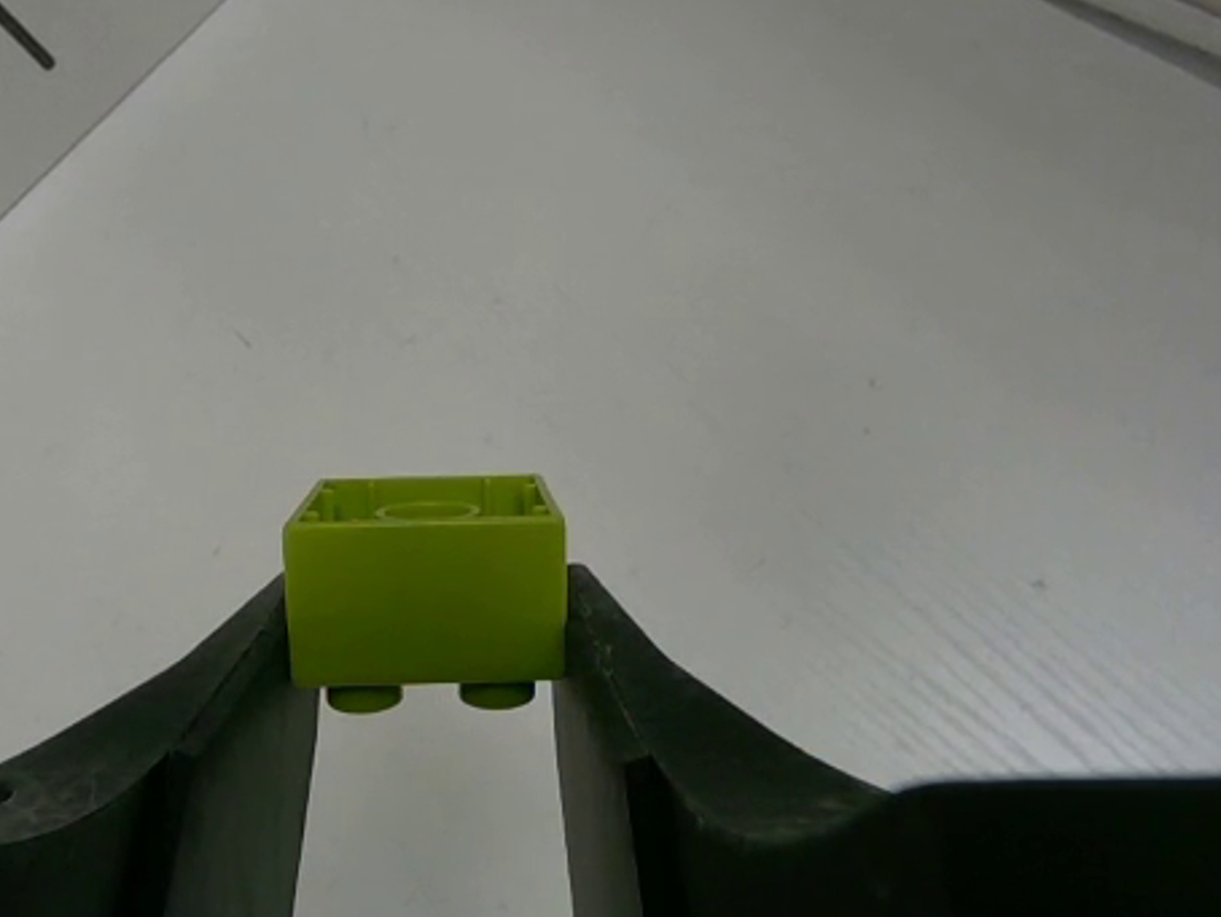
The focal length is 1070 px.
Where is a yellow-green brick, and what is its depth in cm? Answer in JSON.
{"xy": [423, 576], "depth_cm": 12.1}
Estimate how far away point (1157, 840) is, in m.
0.033
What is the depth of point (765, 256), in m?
0.355
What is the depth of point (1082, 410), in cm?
31.1
